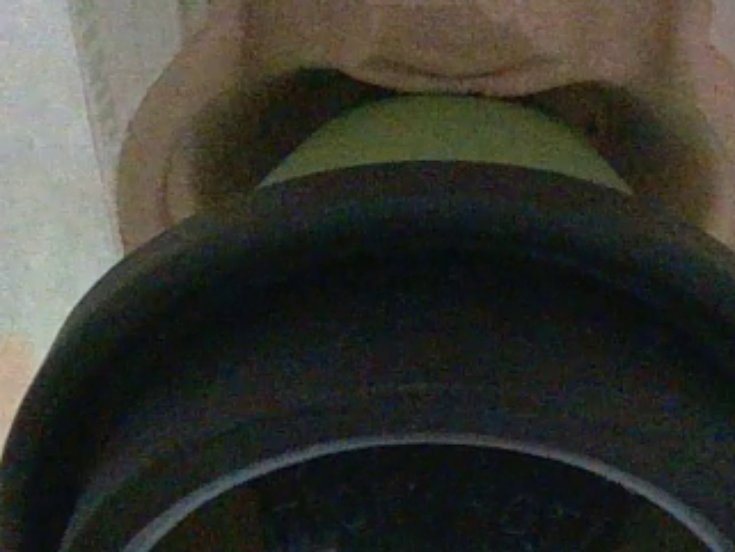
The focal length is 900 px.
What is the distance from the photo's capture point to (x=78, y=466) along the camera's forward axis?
88mm

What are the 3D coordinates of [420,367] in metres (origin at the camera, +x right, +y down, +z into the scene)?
(0.004, 0.007, 0.067)

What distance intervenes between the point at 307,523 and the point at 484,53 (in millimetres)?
100

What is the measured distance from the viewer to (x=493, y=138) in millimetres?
124

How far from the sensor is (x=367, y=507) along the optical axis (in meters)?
0.07

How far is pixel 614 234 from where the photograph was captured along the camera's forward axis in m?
0.08

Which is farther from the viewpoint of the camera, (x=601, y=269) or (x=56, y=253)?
(x=56, y=253)

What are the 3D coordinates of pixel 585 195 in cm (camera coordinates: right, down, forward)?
(1.9, -0.7, 7.9)

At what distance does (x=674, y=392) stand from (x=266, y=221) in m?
0.04

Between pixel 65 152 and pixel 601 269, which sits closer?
pixel 601 269

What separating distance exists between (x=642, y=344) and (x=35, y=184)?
15.2 centimetres

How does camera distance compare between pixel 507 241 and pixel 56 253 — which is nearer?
pixel 507 241

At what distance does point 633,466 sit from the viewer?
6.6 centimetres

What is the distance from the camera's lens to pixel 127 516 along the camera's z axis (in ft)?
0.23

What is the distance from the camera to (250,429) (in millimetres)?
67

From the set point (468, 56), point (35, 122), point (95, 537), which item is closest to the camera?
point (95, 537)

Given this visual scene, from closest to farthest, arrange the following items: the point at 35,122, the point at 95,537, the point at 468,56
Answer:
1. the point at 95,537
2. the point at 468,56
3. the point at 35,122

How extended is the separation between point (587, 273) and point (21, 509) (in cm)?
5.8

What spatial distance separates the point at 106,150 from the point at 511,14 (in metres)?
0.09

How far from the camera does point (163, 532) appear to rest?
71mm

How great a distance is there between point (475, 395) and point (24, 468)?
0.153ft

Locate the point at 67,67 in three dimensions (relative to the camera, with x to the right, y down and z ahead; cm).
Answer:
(-5.7, -4.0, 18.0)

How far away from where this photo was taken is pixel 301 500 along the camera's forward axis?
0.244ft
